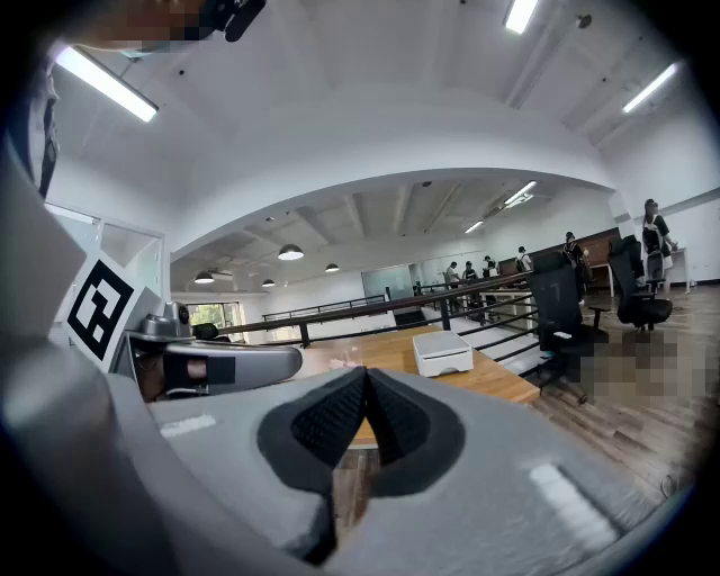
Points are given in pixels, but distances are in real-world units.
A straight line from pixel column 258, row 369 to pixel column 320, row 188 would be 1.75m long.
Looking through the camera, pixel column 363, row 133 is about 1.46m away.
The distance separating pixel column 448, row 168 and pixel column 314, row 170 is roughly 1.35m.
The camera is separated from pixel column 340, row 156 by 1.48m.
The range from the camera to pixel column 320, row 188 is 1.50m.
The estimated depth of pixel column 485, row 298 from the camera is 2.88m.
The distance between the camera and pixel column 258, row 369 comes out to 0.11m.
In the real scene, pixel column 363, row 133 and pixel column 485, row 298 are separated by 3.31m, point to point.
